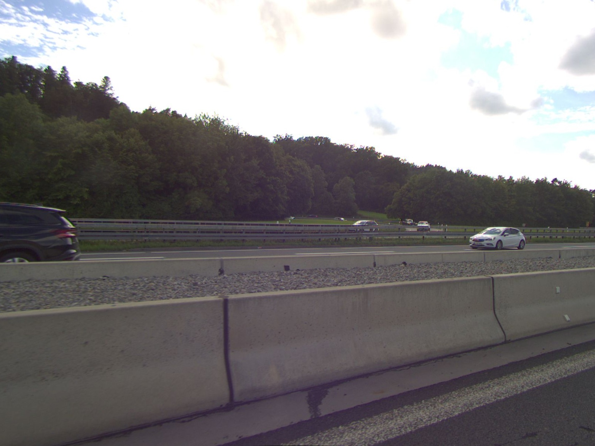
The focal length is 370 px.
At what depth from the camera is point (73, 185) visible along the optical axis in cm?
4014

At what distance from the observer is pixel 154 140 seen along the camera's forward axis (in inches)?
1966

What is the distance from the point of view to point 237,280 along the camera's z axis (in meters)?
5.03

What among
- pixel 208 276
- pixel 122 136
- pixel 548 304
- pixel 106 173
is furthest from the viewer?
pixel 122 136

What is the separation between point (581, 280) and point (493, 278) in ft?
8.28

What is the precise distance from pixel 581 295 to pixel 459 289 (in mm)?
3342

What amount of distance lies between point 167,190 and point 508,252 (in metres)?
53.6

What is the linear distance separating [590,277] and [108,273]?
8.05m

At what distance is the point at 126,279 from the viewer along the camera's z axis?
15.2 feet

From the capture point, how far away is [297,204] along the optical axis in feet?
241

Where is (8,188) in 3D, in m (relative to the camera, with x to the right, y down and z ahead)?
(-29.83, -3.46, 37.95)

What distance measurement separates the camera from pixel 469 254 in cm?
872

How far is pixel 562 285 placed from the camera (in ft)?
20.0

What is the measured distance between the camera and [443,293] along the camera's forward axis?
4.62 meters

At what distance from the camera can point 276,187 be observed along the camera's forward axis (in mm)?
59655

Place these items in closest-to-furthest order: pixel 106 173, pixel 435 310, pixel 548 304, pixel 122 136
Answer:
1. pixel 435 310
2. pixel 548 304
3. pixel 106 173
4. pixel 122 136

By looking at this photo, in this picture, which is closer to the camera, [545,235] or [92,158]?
[545,235]

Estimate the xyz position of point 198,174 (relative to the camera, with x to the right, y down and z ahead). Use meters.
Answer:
(-13.07, -6.09, 48.49)

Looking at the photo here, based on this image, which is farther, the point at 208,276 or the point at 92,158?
the point at 92,158

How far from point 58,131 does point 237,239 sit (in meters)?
30.7

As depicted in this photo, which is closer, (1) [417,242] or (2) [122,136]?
(1) [417,242]

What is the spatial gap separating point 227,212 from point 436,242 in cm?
3486

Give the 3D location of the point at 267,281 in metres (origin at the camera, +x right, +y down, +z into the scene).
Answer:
(-0.40, 0.76, 4.96)
